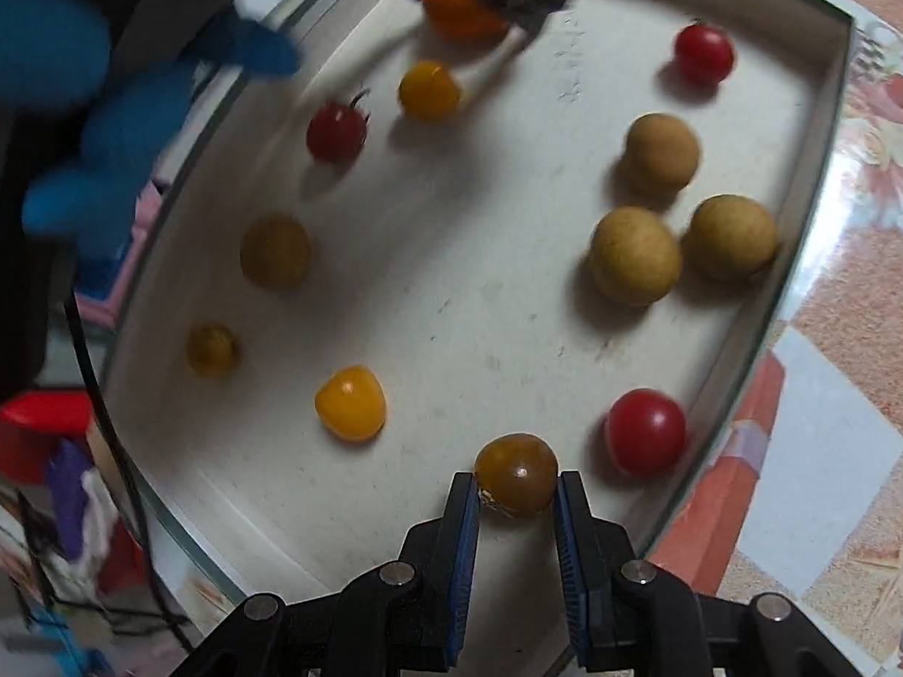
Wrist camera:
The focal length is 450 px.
The small yellow fruit located at [428, 94] is the target; the vertical direction the yellow tomato located at [350, 404] needs to travel in the image is up.
From the camera's view, relative to the small yellow fruit located at [428, 94], the red cherry tomato located at [643, 424] is on the right.
As the camera sees it, getting the yellow tomato located at [350, 404] to the red cherry tomato located at [643, 424] takes a move of 8cm to the right, 0cm down and 2cm back.
